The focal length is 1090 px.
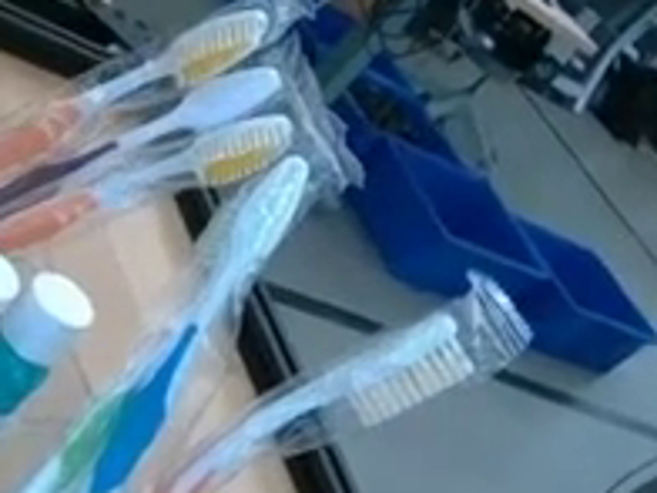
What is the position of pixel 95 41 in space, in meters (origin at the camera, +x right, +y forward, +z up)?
(-0.148, 0.686, 0.130)

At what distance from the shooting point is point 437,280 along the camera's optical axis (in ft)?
10.677

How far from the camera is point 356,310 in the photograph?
9.521ft

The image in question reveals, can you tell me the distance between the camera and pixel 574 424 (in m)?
3.383

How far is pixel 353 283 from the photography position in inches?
118.34

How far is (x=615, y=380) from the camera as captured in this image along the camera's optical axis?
383.6 cm

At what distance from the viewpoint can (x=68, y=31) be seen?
2.161 ft

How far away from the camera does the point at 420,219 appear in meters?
3.217

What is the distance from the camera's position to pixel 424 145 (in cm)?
366.7

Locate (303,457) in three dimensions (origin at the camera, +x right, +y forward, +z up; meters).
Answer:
(-0.013, 0.528, -0.102)

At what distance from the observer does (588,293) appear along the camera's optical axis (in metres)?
3.829
